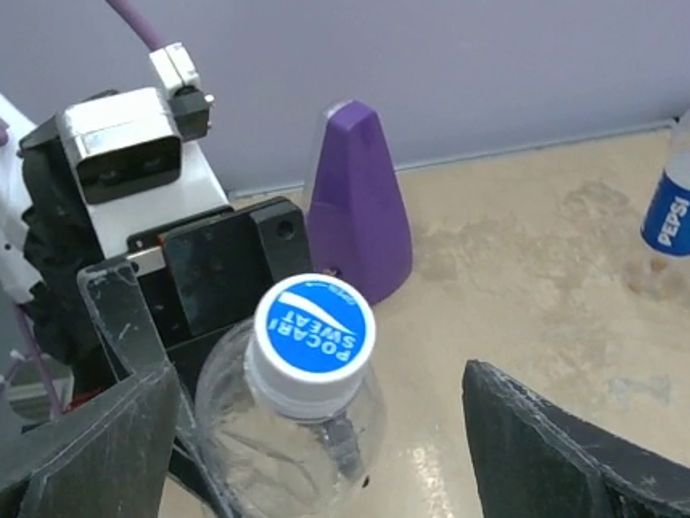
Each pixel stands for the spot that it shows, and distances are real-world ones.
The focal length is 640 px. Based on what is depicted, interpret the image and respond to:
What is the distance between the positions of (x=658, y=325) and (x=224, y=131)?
532 millimetres

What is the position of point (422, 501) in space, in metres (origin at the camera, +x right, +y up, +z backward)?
(0.063, -0.199, -0.511)

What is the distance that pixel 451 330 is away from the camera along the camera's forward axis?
62.9cm

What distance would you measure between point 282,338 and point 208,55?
24.94 inches

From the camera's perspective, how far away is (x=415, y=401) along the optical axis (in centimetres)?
57.6

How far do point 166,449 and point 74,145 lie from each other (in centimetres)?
14.1

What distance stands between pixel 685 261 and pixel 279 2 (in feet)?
1.671

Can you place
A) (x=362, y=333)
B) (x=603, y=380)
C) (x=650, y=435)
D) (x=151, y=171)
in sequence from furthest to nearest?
(x=603, y=380), (x=650, y=435), (x=151, y=171), (x=362, y=333)

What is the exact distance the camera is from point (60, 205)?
33.5 cm

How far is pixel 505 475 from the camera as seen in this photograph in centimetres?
10.9

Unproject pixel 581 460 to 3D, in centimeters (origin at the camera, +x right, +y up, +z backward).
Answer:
(3.3, -2.8, -8.7)

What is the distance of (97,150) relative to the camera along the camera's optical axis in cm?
23.0

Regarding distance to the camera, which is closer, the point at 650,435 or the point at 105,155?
the point at 105,155

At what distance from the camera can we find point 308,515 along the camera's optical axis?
0.211 metres

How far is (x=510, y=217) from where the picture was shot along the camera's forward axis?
2.407 ft

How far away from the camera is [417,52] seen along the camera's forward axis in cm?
75.8

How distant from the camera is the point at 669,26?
2.601 feet

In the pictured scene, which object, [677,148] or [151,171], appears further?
[677,148]

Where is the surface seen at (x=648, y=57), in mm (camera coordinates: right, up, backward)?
(381, 252, -818)

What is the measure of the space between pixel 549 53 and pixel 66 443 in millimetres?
806

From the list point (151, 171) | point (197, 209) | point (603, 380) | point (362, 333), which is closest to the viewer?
point (362, 333)

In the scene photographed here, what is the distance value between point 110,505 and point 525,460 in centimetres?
6.7
